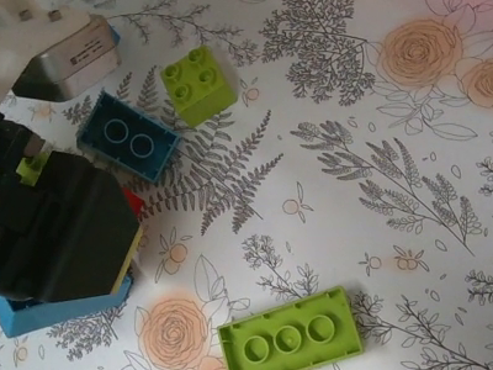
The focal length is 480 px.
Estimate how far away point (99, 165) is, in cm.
29.8
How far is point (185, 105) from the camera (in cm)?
26.6
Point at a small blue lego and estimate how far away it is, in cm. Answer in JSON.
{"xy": [117, 132], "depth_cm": 27.5}
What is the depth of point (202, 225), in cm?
26.5
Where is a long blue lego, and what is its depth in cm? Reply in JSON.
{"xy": [19, 317], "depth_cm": 21.6}
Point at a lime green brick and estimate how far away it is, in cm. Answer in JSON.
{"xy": [196, 85], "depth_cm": 26.6}
